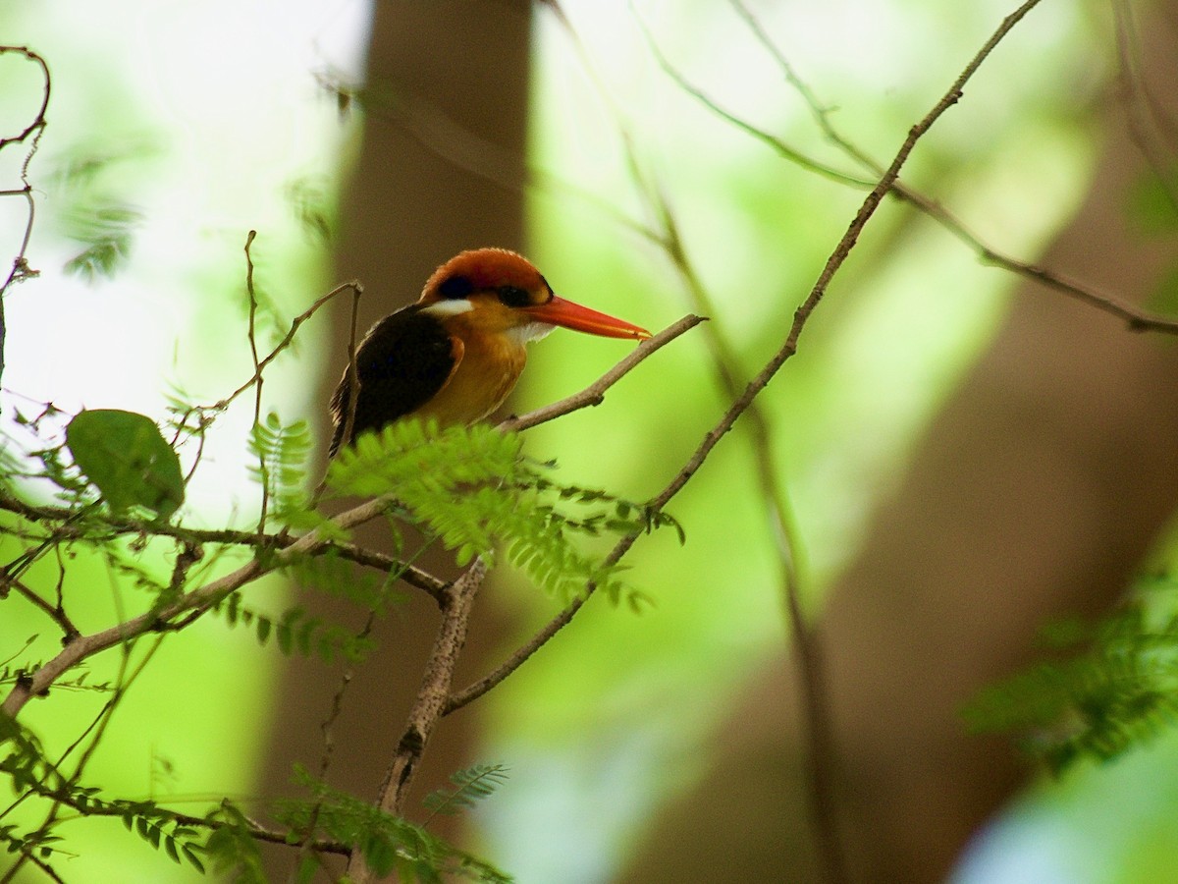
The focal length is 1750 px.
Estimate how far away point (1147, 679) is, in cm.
61.7
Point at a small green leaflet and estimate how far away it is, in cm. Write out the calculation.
Pixel: (126, 460)
Edges: (75, 417), (179, 505)
Size in the image = √((179 − 75)² + (505 − 417)²) = 136 px
Actual size ≈ 3.5 cm
Depth = focal length × actual size ÷ size in the image = 1750 × 3.5 ÷ 136 = 45.0 cm
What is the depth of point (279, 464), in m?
0.46
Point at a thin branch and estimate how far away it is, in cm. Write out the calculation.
Pixel: (283, 343)
Edges: (200, 411), (357, 279)
Size in the image = √((357 − 200)² + (411 − 279)²) = 205 px
Actual size ≈ 5.4 cm
Depth = focal length × actual size ÷ size in the image = 1750 × 5.4 ÷ 205 = 46.1 cm
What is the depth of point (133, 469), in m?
0.45
